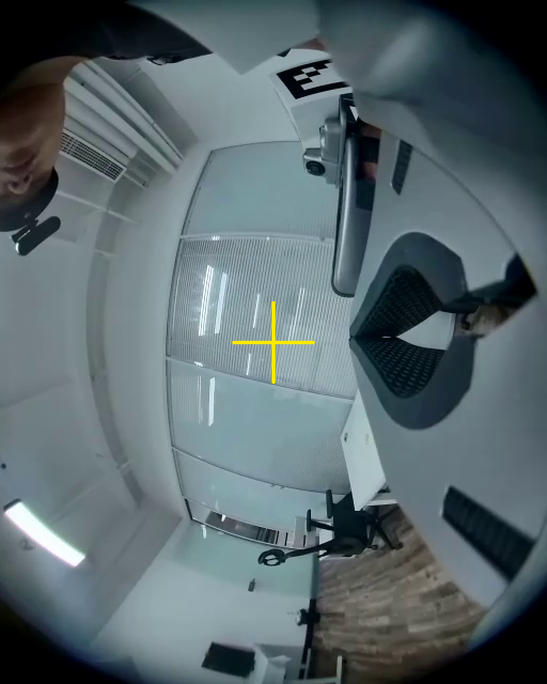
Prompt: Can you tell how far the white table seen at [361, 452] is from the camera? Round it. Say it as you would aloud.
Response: seventy-five centimetres

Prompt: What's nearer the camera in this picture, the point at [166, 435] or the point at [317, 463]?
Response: the point at [317, 463]

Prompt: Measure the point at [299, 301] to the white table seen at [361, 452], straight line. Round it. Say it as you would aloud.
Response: one hundred two centimetres

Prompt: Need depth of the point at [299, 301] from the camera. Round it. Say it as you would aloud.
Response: one hundred eight centimetres

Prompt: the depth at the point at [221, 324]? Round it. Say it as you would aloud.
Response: one hundred twenty-one centimetres

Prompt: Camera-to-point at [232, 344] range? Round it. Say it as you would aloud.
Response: one hundred twenty-one centimetres

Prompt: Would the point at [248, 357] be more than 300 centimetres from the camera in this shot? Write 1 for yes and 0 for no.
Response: 0

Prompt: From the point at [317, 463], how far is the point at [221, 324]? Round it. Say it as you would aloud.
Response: one hundred forty-four centimetres

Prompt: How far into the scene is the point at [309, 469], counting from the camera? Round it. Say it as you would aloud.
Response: one hundred twenty-two centimetres

